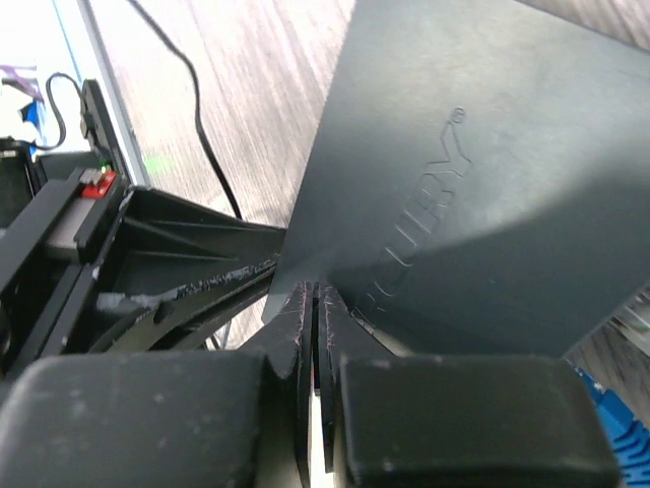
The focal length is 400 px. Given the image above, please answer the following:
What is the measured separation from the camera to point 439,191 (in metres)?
0.105

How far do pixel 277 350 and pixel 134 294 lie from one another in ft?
0.285

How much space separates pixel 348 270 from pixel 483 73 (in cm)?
7.5

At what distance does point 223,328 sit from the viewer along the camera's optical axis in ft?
0.980

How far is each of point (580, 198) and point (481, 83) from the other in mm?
33

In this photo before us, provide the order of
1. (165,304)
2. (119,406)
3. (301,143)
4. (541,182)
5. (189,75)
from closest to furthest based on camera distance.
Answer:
(119,406)
(541,182)
(165,304)
(301,143)
(189,75)

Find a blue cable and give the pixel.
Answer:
(614, 431)

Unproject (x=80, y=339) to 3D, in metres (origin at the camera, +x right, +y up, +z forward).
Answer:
(-0.074, -0.029, 0.119)

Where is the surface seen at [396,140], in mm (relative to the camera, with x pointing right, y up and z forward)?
(20, 29, 111)

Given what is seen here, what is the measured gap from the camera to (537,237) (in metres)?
0.091

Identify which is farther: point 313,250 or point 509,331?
point 313,250

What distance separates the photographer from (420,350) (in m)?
0.125

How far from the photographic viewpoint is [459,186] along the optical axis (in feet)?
0.330

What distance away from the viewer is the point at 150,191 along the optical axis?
17.0 centimetres

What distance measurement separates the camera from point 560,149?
8.2 centimetres

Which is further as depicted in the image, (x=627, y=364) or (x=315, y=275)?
(x=315, y=275)

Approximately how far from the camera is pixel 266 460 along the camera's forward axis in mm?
46

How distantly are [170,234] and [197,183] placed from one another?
0.123 m
